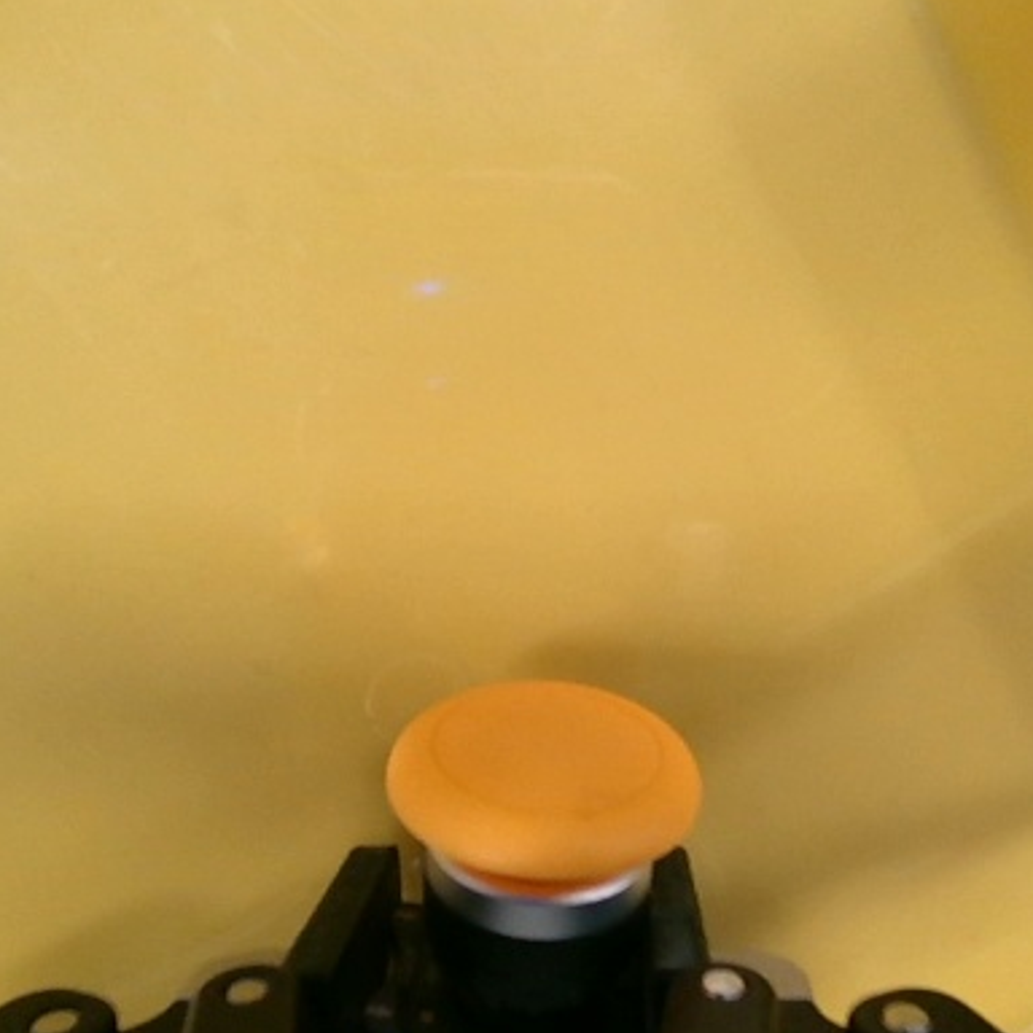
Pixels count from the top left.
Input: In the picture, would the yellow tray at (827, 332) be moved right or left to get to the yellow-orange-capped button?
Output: left
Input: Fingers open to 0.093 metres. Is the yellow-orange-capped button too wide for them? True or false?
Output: false
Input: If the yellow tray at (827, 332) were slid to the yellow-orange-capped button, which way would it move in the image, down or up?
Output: down
